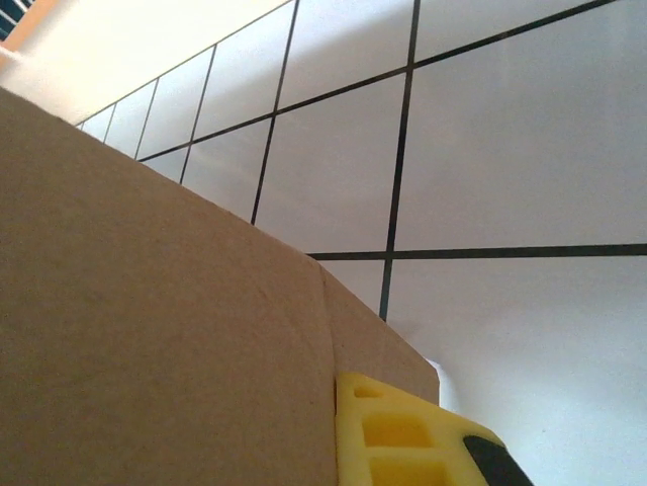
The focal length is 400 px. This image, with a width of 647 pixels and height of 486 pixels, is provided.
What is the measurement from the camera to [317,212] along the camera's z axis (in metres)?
0.217

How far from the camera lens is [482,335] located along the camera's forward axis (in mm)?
147

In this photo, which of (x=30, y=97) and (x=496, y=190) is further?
(x=30, y=97)

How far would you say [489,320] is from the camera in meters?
0.147

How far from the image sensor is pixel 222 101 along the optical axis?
316mm

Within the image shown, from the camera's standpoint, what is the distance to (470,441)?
0.060 m

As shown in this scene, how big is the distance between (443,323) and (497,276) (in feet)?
0.090

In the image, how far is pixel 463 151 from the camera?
17.3 centimetres

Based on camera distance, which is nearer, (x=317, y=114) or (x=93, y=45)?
(x=317, y=114)

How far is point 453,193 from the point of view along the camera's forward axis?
0.558 ft

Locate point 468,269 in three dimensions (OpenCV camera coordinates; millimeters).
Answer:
(57, 9, 157)

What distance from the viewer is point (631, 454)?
0.113 metres

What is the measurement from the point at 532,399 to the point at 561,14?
0.496ft

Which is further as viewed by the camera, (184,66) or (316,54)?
(184,66)

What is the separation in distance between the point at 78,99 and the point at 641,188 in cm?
56.8

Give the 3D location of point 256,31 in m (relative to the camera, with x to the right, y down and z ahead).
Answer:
(-0.053, -0.170, 0.314)

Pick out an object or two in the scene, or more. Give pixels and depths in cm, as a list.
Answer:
- cardboard (152,304): 5.4 cm

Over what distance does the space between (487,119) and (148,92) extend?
0.377 metres
